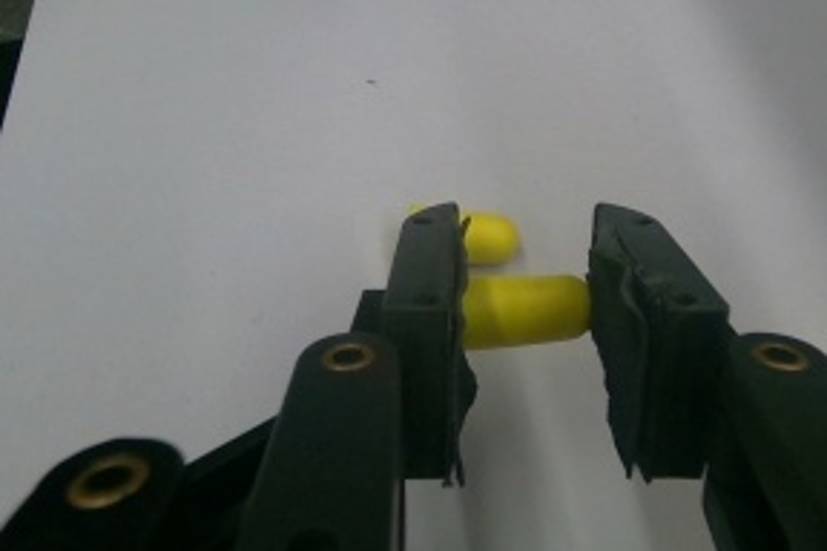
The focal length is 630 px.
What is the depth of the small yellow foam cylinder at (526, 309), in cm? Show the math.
Actual size ≈ 1.0 cm
Opposite edges: (526, 276), (526, 342)
Size in pixels = 342 − 276 = 66 px
Distance from the camera = focal length × actual size / size in pixels = 630 × 1.0 / 66 = 9.5 cm
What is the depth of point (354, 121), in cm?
15.8
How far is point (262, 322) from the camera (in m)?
0.13
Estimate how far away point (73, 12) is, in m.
0.17
